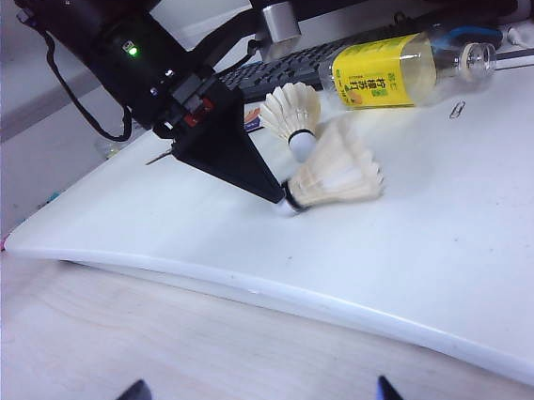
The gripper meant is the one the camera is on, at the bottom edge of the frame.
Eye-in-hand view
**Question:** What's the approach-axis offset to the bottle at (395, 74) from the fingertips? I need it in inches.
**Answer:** 13.6 in in the pointing direction.

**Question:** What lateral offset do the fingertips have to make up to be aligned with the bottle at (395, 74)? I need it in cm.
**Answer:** Maybe 8.4 cm right.

